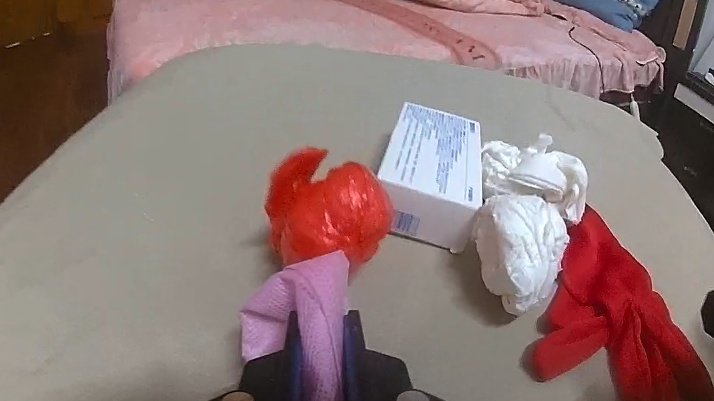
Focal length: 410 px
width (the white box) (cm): 5
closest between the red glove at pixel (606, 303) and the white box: red glove
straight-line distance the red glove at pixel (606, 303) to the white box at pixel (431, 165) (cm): 12
